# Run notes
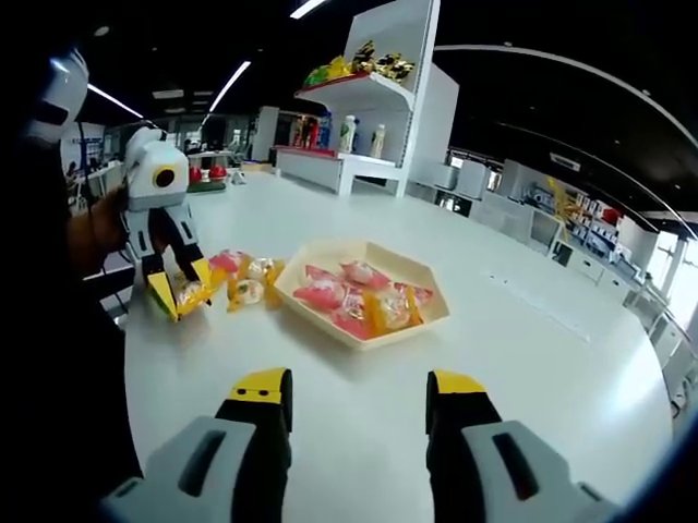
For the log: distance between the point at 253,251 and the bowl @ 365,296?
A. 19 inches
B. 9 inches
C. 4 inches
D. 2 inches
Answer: B.
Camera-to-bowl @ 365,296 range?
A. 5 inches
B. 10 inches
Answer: B.
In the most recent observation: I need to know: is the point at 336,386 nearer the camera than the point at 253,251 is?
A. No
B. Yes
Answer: B.
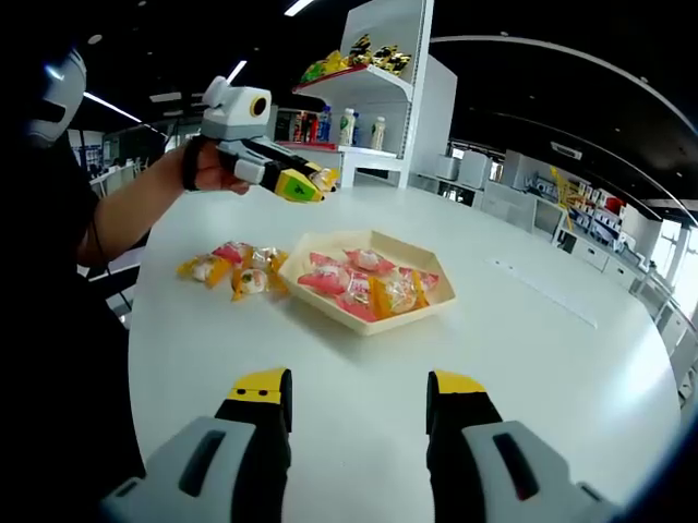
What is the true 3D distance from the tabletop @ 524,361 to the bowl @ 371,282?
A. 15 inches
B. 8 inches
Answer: B.
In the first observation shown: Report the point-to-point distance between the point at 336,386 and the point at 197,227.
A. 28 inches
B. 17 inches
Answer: B.
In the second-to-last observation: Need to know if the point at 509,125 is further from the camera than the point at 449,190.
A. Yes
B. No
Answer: A.
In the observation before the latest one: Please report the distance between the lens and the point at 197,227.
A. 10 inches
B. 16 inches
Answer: B.
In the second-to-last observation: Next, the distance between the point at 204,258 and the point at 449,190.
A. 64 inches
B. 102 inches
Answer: B.
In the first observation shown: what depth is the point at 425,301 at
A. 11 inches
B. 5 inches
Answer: A.
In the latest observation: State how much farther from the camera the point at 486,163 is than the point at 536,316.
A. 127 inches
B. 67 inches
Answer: B.
